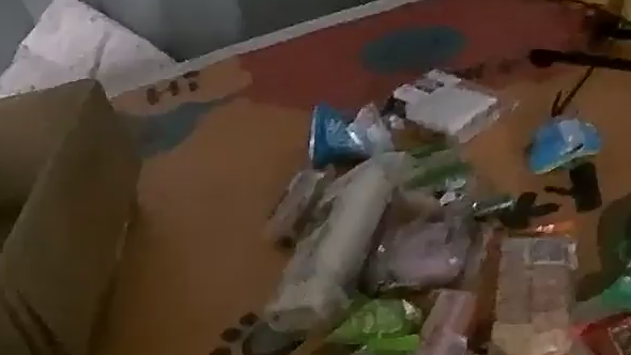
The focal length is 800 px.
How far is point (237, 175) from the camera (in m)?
0.562
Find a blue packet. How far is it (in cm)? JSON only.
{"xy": [563, 139], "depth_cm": 46.2}
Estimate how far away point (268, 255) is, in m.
0.477
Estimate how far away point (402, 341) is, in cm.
36.3
